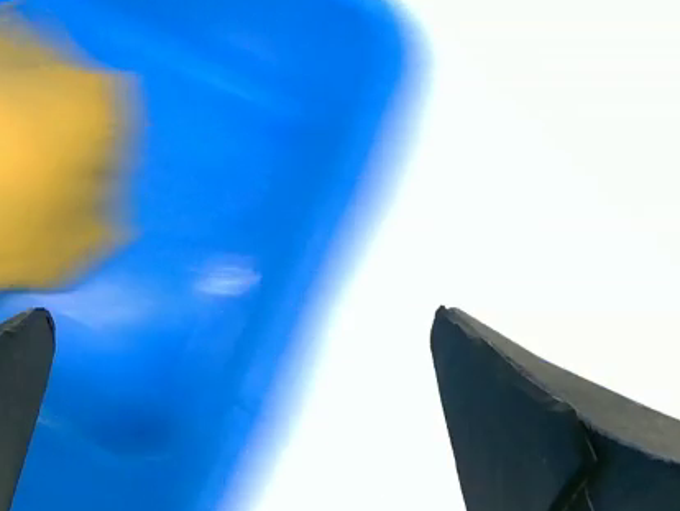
Need depth of the blue tub located at (309, 140) from the camera. If something is missing from the image, reply "skip".
Answer: 41.3cm.
